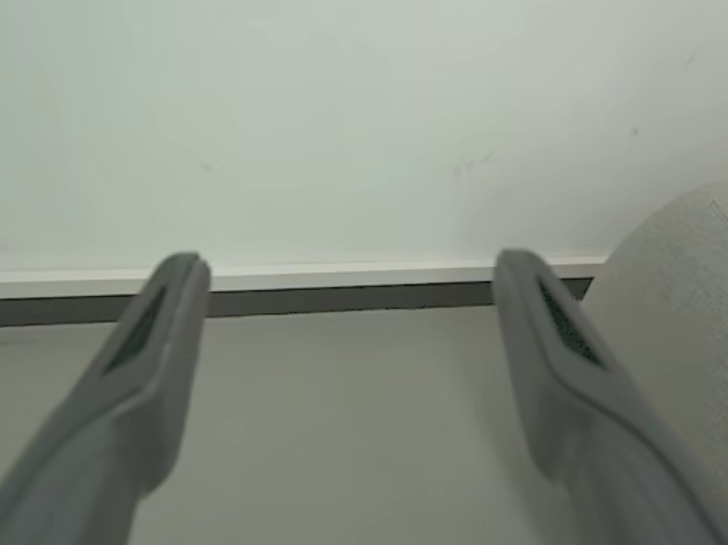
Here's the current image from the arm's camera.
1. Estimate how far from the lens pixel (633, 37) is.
It's roughly 73.9cm from the lens.
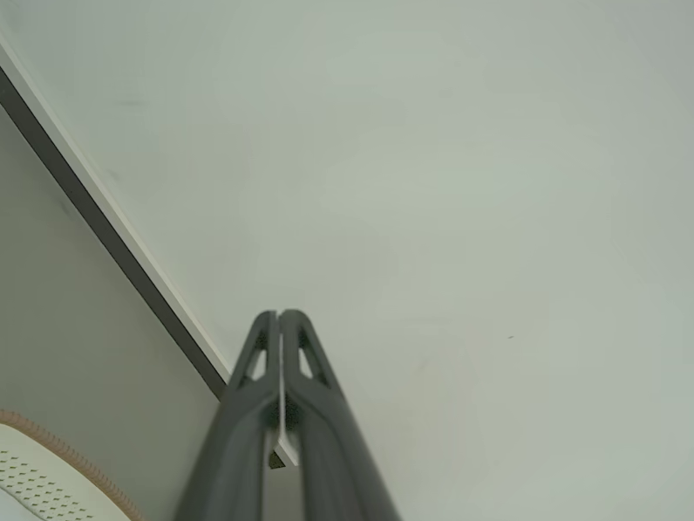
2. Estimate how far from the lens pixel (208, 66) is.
It's roughly 58.1cm from the lens.
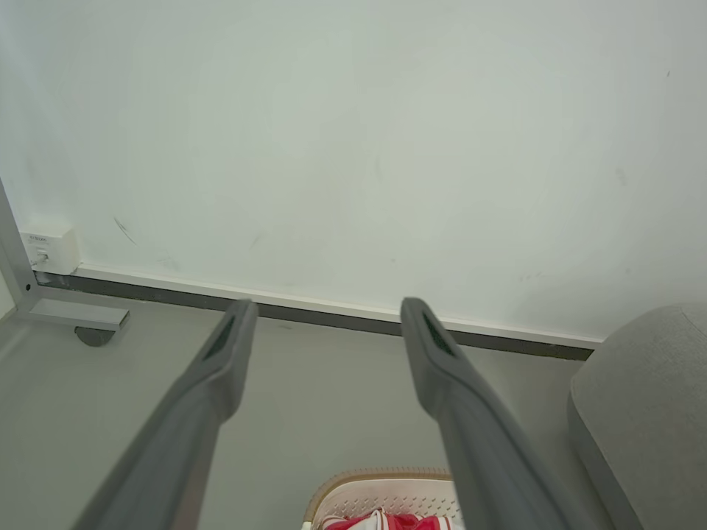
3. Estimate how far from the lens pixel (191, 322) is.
It's roughly 74.7cm from the lens.
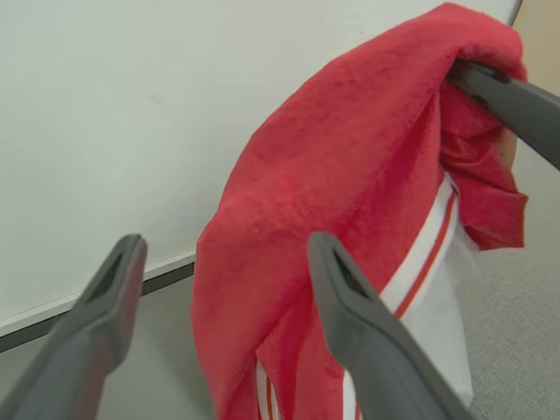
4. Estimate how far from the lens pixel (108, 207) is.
It's roughly 70.1cm from the lens.
